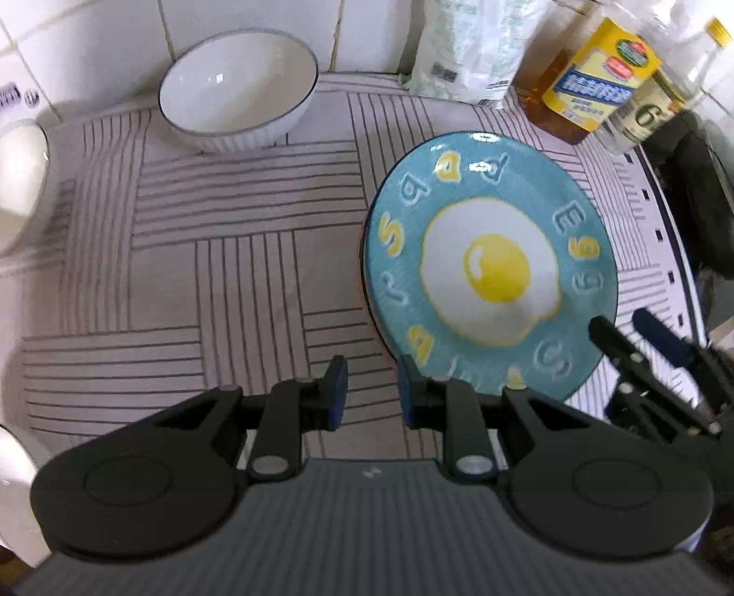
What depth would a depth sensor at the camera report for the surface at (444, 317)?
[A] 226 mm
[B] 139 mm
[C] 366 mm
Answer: [A] 226 mm
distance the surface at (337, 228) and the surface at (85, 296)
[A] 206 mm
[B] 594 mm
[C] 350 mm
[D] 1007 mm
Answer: [A] 206 mm
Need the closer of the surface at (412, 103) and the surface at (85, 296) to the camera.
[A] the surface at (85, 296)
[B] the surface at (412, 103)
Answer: [A] the surface at (85, 296)
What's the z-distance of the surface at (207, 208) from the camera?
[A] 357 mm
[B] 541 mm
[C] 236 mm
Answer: [C] 236 mm
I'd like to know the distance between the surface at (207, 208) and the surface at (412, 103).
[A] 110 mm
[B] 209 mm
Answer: [B] 209 mm
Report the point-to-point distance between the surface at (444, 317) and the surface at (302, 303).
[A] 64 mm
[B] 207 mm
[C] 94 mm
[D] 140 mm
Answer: [C] 94 mm
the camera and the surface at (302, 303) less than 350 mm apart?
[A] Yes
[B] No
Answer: [A] Yes
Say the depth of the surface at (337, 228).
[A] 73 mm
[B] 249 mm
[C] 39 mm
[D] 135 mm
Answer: [B] 249 mm
